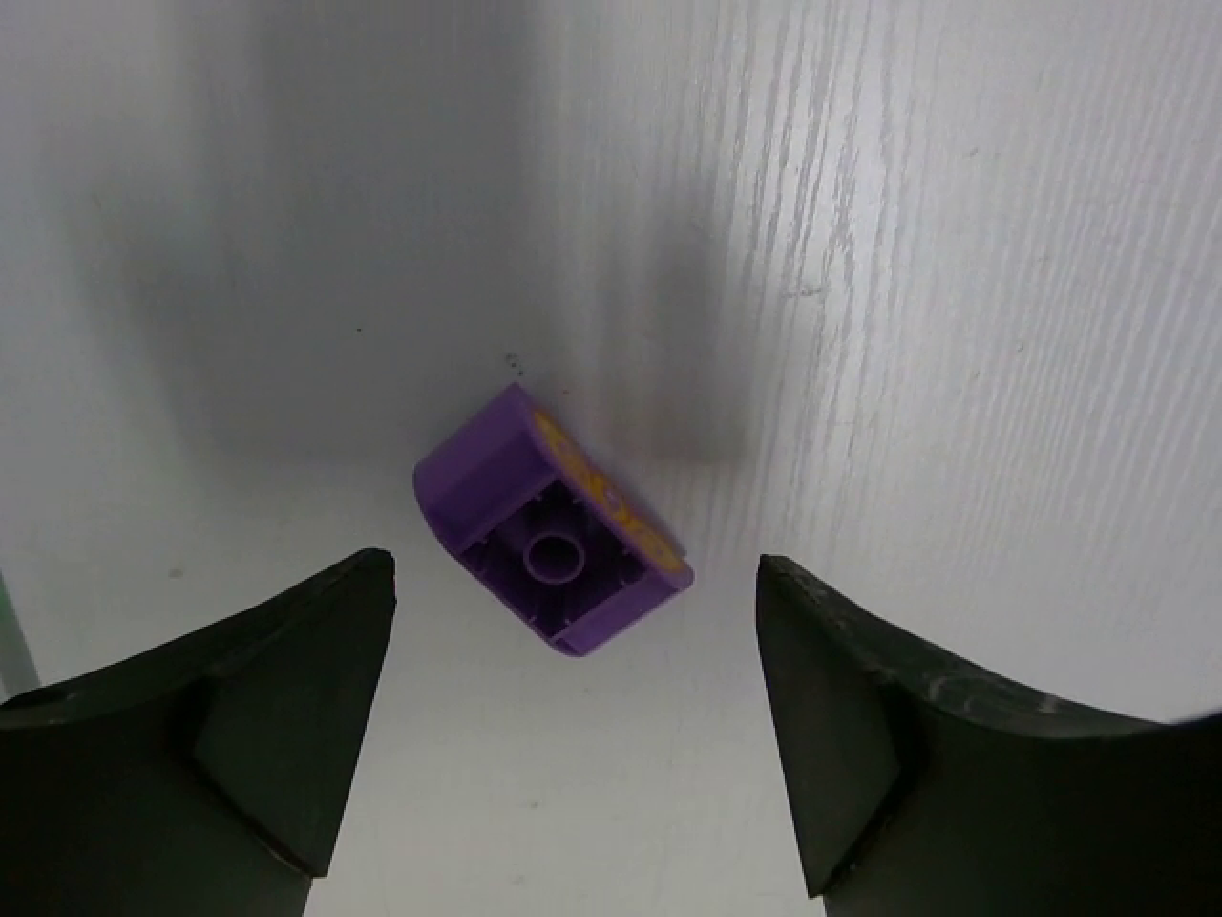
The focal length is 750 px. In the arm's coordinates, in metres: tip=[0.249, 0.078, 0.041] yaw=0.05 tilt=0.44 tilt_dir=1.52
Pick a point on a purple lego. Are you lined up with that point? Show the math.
Purple lego: at (550, 545)
Spot straight below the gripper: (569, 527)
Offset right in the picture: about -0.004 m
Offset up in the picture: about -0.008 m
Picture right, in the arm's axes = (cos(yaw), sin(yaw)) = (cos(0.05), sin(0.05)) = (0.999, 0.050)
Picture up, in the arm's axes = (-sin(yaw), cos(yaw)) = (-0.050, 0.999)
Move = offset right * picture right + offset up * picture up = -0.004 * (0.999, 0.050) + (-0.008) * (-0.050, 0.999) = (-0.004, -0.008) m
Target = tip + move = (0.249, 0.078) + (-0.004, -0.008) = (0.245, 0.070) m
Distance to move = sqrt((-0.004)^2 + (-0.008)^2) = 0.009 m
Lined up (within 0.02 m)? 0.009 < 0.02, so yes
